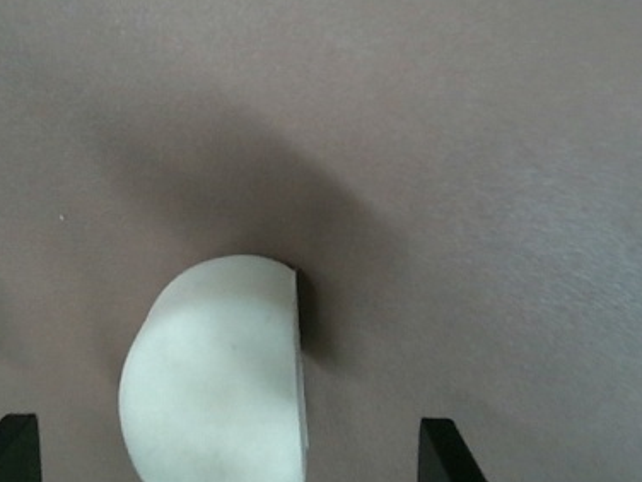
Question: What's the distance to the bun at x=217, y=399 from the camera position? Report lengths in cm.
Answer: Estimated at 14.9 cm.

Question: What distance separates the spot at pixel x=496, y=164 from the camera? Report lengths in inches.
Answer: It's roughly 6.7 in from the lens.

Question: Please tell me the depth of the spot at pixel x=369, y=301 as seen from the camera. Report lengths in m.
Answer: About 0.181 m.

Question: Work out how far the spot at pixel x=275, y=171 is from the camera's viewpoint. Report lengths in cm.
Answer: About 16.9 cm from the camera.

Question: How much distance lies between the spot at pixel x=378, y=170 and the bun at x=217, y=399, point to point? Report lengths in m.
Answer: roughly 0.069 m

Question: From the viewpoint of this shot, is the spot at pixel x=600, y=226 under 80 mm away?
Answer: no

